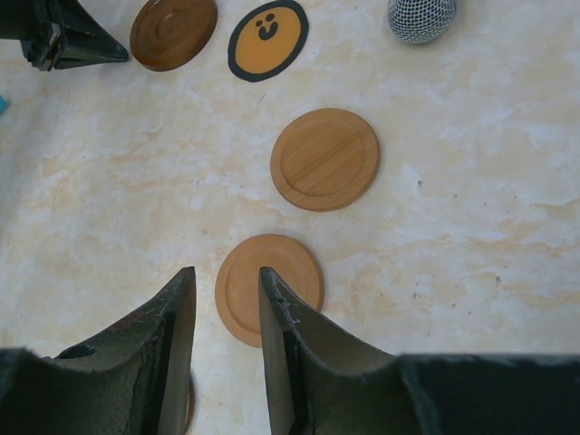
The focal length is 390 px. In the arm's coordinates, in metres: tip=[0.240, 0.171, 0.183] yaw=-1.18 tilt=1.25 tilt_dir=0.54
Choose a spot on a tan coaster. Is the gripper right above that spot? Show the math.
Tan coaster: at (324, 159)
Going straight down, the gripper lands at: (321, 318)
Gap right in the picture ≈ 0.014 m
Gap up in the picture ≈ 0.127 m
Picture right, in the arm's axes = (cos(yaw), sin(yaw)) = (cos(-1.18), sin(-1.18)) = (0.381, -0.925)
Picture up, in the arm's axes = (-sin(yaw), cos(yaw)) = (0.925, 0.381)
Move = gap right × picture right + gap up × picture up = 0.014 × (0.381, -0.925) + 0.127 × (0.925, 0.381) = (0.123, 0.035) m
Target = tip + move = (0.240, 0.171) + (0.123, 0.035) = (0.363, 0.206) m
Distance to move = √(0.123² + 0.035²) = 0.128 m
Lined up (within 0.02 m)? 0.128 ≥ 0.02, so no
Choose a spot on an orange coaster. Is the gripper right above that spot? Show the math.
Orange coaster: at (242, 288)
Going straight down, the gripper lands at: (321, 318)
Gap right in the picture ≈ -0.062 m
Gap up in the picture ≈ 0.027 m
Picture right, in the arm's axes = (cos(yaw), sin(yaw)) = (cos(-1.18), sin(-1.18)) = (0.381, -0.925)
Picture up, in the arm's axes = (-sin(yaw), cos(yaw)) = (0.925, 0.381)
Move = gap right × picture right + gap up × picture up = -0.062 × (0.381, -0.925) + 0.027 × (0.925, 0.381) = (0.001, 0.068) m
Target = tip + move = (0.240, 0.171) + (0.001, 0.068) = (0.241, 0.239) m
Distance to move = √(0.001² + 0.068²) = 0.068 m
Lined up (within 0.02 m)? 0.068 ≥ 0.02, so no
